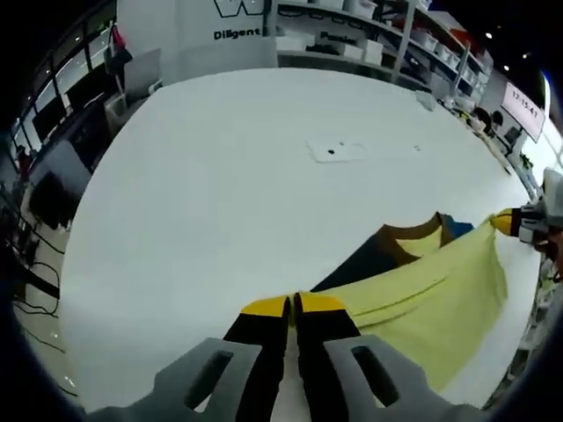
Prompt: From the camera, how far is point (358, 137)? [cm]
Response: 30.9

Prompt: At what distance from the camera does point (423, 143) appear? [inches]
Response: 13.4

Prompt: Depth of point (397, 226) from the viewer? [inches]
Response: 8.0

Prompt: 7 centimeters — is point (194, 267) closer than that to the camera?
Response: No

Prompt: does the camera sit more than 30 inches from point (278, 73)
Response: No

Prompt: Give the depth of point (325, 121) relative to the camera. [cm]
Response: 33.1

